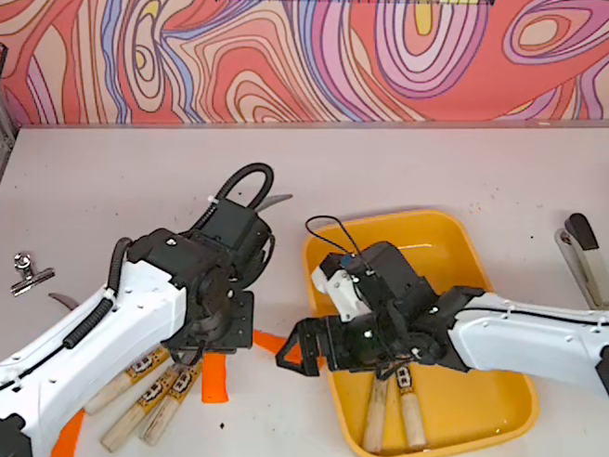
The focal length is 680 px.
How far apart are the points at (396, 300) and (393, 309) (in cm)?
1.1
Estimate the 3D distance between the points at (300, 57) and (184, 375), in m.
0.563
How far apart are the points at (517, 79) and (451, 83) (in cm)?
11.6
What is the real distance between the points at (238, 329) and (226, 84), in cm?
55.9
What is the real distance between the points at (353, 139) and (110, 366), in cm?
81.4
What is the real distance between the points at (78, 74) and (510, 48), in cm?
74.1
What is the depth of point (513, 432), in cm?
82.0
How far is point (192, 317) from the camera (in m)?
0.605
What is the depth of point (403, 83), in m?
1.204
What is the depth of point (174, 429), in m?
0.884
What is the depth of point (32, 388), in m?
0.462
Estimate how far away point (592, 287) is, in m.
0.989
